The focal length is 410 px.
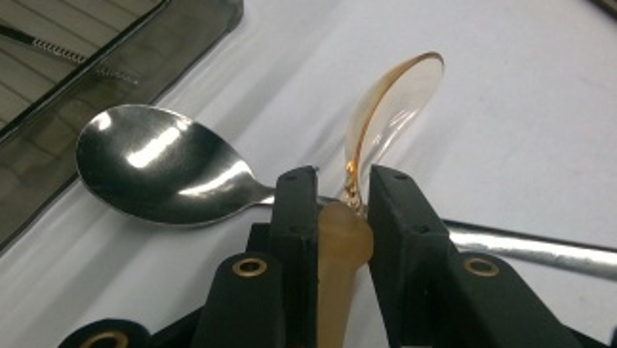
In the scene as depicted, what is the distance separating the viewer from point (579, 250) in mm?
124

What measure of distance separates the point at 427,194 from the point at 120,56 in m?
0.101

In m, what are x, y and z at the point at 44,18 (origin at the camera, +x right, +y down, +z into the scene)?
(-0.103, -0.061, 0.160)

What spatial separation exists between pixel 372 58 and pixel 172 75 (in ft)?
0.243

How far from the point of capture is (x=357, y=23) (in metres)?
0.167

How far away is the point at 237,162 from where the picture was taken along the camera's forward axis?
0.110 m

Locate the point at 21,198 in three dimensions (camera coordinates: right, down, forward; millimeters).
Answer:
(-79, 7, 113)

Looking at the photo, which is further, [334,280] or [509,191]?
[509,191]

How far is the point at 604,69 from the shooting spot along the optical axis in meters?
0.159

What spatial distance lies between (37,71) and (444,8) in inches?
6.28

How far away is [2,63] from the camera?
14.8cm

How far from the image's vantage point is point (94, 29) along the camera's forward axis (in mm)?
157

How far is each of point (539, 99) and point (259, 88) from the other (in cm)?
10.2

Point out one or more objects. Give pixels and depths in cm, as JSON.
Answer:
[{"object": "steel spoon", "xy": [157, 164], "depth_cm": 9.8}]

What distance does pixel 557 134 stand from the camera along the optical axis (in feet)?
0.472

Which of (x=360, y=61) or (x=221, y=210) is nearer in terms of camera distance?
(x=221, y=210)

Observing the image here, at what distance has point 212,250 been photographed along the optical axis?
0.387 feet

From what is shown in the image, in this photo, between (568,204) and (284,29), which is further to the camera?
(284,29)
